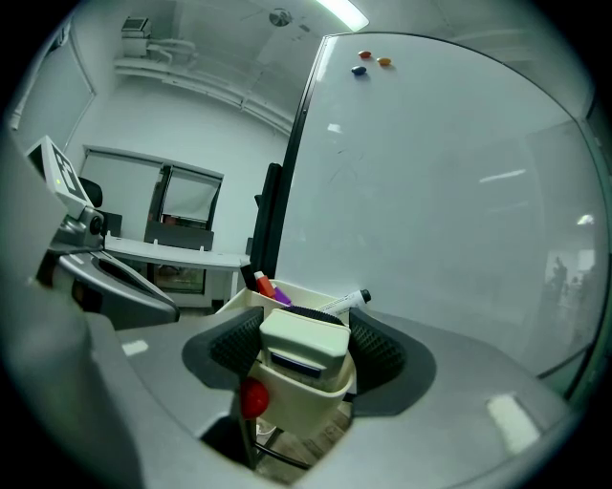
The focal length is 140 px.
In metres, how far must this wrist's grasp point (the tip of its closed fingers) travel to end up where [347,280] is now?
0.075

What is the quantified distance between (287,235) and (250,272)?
0.072m

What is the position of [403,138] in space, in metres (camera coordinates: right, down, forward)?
(0.126, -0.135, 0.147)

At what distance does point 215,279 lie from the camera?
66.91 inches

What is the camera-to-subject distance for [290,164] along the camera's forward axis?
0.657 ft

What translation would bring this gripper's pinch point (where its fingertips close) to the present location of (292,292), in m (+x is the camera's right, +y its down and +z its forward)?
(-0.012, 0.012, 0.067)

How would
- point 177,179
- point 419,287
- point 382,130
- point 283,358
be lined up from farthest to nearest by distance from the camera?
1. point 177,179
2. point 382,130
3. point 419,287
4. point 283,358

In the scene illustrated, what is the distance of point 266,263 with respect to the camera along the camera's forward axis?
19.4 centimetres

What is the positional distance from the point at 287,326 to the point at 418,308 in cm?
14.4

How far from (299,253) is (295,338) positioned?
12.0cm

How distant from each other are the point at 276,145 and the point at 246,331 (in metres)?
2.549

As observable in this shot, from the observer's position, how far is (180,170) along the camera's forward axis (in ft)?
4.634

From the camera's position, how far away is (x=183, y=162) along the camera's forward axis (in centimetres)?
135.8

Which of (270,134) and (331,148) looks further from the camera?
(270,134)

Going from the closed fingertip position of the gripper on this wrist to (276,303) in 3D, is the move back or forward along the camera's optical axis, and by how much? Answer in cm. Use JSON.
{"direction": "forward", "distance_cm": 2.5}

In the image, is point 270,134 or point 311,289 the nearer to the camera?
point 311,289

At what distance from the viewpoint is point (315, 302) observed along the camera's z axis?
0.163m

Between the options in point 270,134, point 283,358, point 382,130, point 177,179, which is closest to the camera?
point 283,358

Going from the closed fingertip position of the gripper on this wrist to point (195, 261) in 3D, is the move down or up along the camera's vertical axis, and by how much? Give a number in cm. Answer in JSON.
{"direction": "down", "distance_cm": 12.5}

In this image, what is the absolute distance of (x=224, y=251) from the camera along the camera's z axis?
176.2 cm

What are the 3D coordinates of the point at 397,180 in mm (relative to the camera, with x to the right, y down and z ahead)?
(106, -71, 148)

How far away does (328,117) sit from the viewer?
18.7 cm

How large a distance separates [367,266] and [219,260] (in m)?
1.484

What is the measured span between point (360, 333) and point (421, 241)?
12.3cm

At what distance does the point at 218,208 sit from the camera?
1.696 metres

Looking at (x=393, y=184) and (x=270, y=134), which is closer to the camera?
(x=393, y=184)

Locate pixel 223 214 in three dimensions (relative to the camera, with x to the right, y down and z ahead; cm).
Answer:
(-110.7, -34.7, 173.6)
